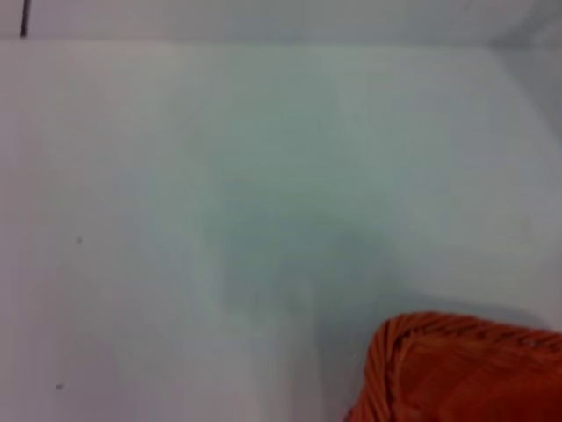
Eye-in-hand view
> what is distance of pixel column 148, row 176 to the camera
It's about 329mm away.
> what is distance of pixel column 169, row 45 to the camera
It's about 392mm away.
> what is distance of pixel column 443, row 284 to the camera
It's about 390mm away.
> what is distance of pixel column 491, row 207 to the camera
It's about 455mm away.
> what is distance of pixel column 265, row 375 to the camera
It's about 297mm away.
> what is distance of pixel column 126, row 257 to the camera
It's about 297mm away.
